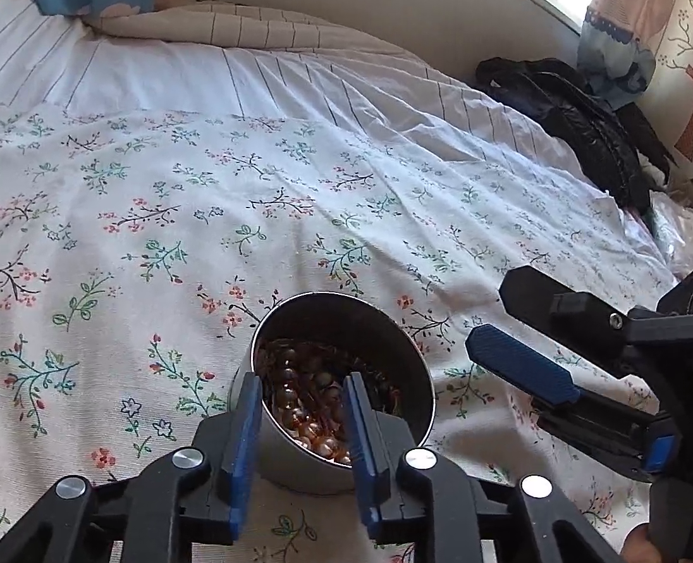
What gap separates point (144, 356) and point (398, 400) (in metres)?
0.141

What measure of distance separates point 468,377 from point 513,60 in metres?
1.209

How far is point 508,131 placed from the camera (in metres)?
0.730

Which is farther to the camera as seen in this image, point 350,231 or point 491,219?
point 491,219

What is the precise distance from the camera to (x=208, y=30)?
612 mm

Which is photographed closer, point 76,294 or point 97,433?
point 97,433

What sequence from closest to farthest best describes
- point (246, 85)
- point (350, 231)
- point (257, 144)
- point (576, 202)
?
point (350, 231), point (257, 144), point (246, 85), point (576, 202)

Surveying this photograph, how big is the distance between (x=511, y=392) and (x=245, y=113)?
0.444 metres

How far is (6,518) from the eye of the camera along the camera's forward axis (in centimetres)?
9.0

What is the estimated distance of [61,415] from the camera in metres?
0.139

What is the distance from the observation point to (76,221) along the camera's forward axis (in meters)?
0.226

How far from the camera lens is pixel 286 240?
28.0cm

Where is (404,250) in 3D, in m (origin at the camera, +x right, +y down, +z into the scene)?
(0.046, -0.024, 0.310)

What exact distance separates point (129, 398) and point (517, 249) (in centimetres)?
38.5

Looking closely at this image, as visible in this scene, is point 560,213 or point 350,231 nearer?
point 350,231

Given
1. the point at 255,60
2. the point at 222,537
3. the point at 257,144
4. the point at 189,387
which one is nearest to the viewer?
the point at 222,537

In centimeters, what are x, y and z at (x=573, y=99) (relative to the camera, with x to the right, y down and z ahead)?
(60.7, -46.7, 81.3)

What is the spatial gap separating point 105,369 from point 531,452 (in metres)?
0.255

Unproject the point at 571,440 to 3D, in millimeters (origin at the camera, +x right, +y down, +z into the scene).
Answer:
(122, 82, 170)

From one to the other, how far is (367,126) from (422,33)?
617mm

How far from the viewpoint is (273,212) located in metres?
0.303

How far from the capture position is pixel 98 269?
0.202 meters

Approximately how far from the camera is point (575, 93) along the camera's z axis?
0.812 meters
